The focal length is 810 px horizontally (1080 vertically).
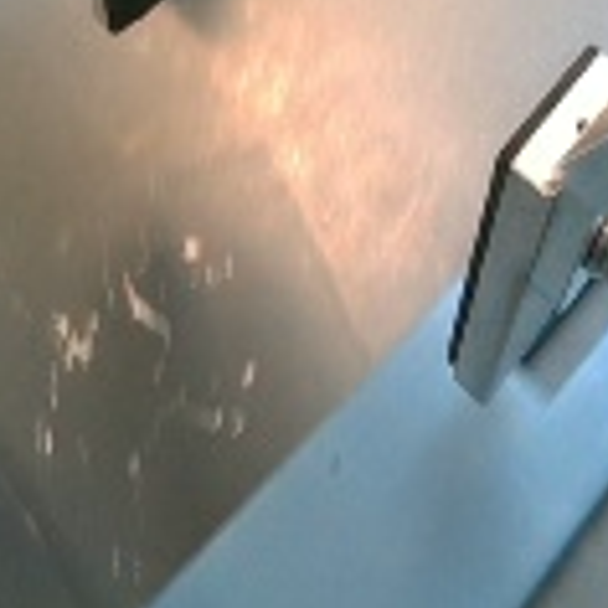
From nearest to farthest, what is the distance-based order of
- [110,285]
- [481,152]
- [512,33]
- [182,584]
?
1. [182,584]
2. [110,285]
3. [481,152]
4. [512,33]

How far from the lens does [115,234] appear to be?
177 millimetres

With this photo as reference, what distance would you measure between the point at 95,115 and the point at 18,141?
0.062ft

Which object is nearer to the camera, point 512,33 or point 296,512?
point 296,512

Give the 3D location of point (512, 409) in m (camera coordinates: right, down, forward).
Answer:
(0.038, 0.014, 0.148)

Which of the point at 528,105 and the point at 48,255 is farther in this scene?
the point at 528,105

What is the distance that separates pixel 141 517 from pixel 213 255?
4.8 centimetres

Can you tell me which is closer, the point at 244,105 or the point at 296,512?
the point at 296,512

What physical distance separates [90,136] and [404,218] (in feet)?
0.248

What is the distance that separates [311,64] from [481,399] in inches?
3.45

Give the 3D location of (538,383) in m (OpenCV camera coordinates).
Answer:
(0.043, 0.011, 0.151)

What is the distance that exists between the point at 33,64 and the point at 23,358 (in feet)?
0.219

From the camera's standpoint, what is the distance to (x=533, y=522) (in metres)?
0.143

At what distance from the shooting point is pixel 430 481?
14.3 centimetres

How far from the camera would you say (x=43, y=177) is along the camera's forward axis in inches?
7.19

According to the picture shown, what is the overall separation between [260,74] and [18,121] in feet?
0.197

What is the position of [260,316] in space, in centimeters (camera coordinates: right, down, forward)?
(-0.9, 0.2, 17.0)

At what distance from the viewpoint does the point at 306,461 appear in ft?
0.480

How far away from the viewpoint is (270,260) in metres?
0.176

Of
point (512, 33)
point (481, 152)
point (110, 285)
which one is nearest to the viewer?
point (110, 285)

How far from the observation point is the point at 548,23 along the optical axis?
219 mm

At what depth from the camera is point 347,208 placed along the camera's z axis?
7.27 inches

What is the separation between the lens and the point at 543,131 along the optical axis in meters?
0.111
